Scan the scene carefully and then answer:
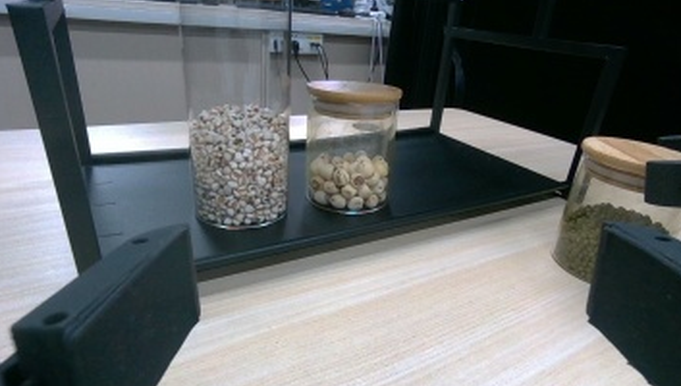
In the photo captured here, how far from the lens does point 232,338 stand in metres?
0.22

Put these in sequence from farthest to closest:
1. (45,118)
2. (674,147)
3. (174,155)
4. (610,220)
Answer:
(174,155), (674,147), (610,220), (45,118)

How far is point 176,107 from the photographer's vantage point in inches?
73.01

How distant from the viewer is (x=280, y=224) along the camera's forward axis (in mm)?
321

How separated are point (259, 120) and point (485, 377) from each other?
0.678 feet

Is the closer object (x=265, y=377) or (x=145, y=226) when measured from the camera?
(x=265, y=377)

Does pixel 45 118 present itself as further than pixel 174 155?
No

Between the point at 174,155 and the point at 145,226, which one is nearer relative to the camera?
the point at 145,226

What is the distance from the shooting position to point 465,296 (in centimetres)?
26.9

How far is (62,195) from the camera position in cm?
19.9

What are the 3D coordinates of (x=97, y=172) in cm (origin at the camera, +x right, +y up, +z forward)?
(-22.0, 1.8, 38.9)

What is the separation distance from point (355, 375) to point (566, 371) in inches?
4.42

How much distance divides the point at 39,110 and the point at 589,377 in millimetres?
289

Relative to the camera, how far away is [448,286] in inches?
10.92

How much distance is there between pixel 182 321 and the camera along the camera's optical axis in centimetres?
9.0

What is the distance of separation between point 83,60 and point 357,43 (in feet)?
3.90

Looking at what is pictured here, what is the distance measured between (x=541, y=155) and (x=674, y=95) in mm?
497

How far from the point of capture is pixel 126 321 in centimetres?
6.9

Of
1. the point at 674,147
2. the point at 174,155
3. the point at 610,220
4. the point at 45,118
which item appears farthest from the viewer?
the point at 174,155

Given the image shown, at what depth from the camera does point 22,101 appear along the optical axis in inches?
62.74

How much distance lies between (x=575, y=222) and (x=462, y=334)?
0.433ft

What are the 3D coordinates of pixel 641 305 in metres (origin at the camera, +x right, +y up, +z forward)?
(0.059, -0.022, 0.078)

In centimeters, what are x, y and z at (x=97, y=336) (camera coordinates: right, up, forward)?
(-3.5, -2.1, 6.2)
